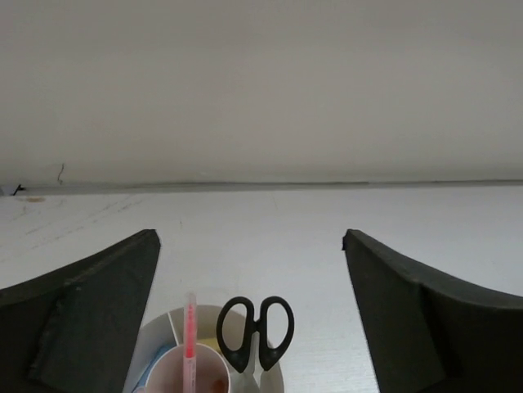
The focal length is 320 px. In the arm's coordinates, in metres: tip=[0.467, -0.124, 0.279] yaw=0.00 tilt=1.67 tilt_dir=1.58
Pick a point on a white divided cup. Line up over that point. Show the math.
White divided cup: pixel (276, 378)
Where the gripper would land: (250, 352)
Offset right in the image ~ 0.023 m
Offset up in the image ~ -0.014 m
Image right, in the arm's axes = (cos(yaw), sin(yaw)) = (cos(0.00), sin(0.00)) = (1.000, 0.000)
Image up, in the arm's axes = (-sin(yaw), cos(yaw)) = (0.000, 1.000)
Move = offset right * image right + offset up * image up = 0.023 * (1.000, 0.000) + (-0.014) * (0.000, 1.000) = (0.023, -0.014) m
New position = tip + move = (0.467, -0.124) + (0.023, -0.014) = (0.490, -0.138) m
Distance to move = sqrt(0.023**2 + (-0.014)**2) = 0.027 m
Lined up before moving (within 0.02 m)? 0.027 >= 0.02, so no
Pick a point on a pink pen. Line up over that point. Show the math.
Pink pen: pixel (190, 337)
Where the gripper would land: (250, 352)
Offset right in the image ~ -0.046 m
Offset up in the image ~ 0.004 m
Image right, in the arm's axes = (cos(yaw), sin(yaw)) = (cos(0.00), sin(0.00)) = (1.000, 0.000)
Image up, in the arm's axes = (-sin(yaw), cos(yaw)) = (0.000, 1.000)
Move = offset right * image right + offset up * image up = -0.046 * (1.000, 0.000) + 0.004 * (0.000, 1.000) = (-0.046, 0.004) m
New position = tip + move = (0.467, -0.124) + (-0.046, 0.004) = (0.421, -0.120) m
Distance to move = sqrt((-0.046)**2 + 0.004**2) = 0.046 m
Lined up before moving (within 0.02 m)? 0.046 >= 0.02, so no
